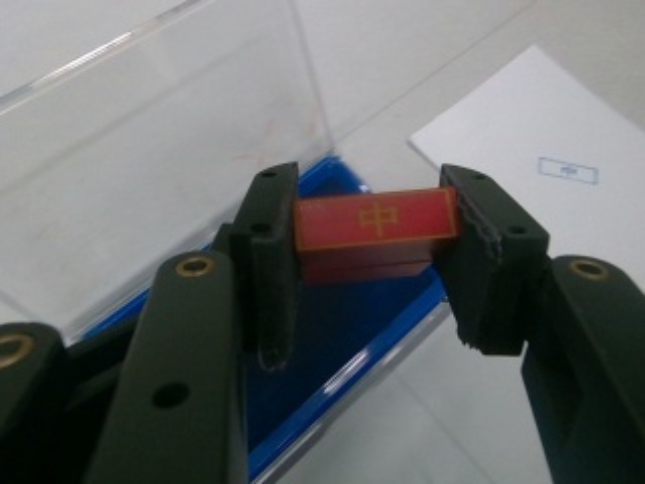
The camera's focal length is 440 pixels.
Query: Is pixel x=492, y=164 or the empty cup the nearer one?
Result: Can't see any empty cup
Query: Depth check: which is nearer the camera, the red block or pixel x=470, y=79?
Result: The red block
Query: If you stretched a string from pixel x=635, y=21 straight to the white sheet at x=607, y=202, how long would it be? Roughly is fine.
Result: 141 mm
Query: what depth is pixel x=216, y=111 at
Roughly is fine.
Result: 231 mm
